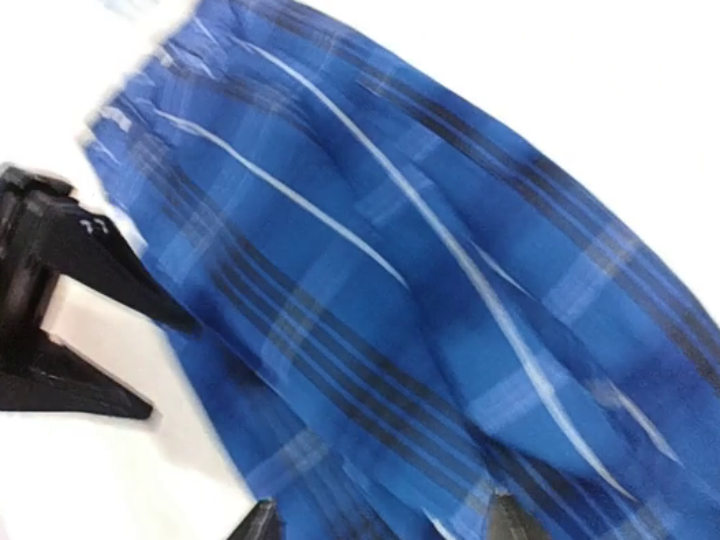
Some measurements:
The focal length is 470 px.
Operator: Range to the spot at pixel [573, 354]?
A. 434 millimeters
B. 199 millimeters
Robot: B. 199 millimeters
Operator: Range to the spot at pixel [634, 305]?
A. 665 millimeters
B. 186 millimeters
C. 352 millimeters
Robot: B. 186 millimeters
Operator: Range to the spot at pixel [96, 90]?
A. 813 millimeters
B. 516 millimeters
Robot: B. 516 millimeters
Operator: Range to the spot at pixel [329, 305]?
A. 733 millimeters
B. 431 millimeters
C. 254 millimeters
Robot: C. 254 millimeters
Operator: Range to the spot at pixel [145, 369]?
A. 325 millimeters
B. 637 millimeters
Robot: A. 325 millimeters
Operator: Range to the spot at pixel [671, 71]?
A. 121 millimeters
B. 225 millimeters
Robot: B. 225 millimeters
